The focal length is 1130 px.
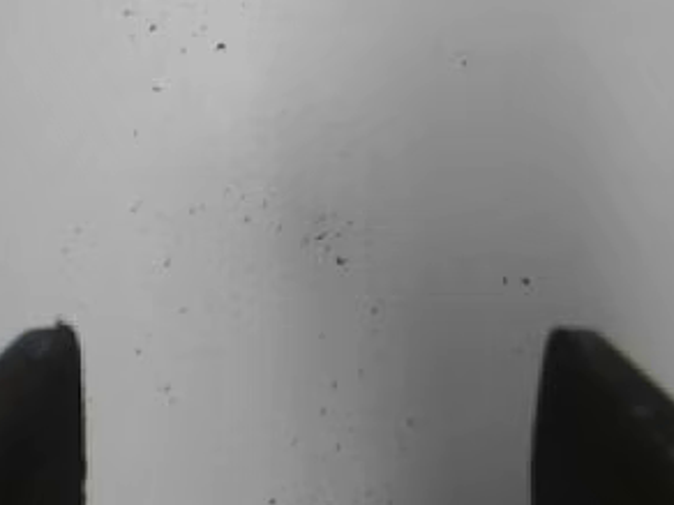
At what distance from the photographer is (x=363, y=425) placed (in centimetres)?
35.0

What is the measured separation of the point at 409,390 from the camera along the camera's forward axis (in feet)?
1.140

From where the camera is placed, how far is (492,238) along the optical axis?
339 millimetres

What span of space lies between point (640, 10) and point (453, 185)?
74mm

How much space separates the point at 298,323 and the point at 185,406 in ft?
0.140

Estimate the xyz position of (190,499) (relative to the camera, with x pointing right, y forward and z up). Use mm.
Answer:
(-45, 354, -74)

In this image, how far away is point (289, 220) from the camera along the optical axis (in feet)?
1.108

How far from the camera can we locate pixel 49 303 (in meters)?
0.342

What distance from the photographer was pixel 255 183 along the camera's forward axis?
1.100 feet

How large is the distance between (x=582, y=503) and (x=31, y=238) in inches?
10.20

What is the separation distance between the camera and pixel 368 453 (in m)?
0.351

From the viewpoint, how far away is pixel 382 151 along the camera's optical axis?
1.095 ft

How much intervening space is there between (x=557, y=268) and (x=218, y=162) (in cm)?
10.5

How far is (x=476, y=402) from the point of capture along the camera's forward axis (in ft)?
1.143

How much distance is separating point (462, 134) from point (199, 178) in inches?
3.11

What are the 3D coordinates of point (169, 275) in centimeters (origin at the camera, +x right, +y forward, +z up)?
(-5.0, 34.1, -0.7)

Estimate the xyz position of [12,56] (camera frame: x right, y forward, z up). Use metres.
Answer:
(-0.096, 0.328, 0.058)

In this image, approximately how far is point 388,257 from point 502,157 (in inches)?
1.75
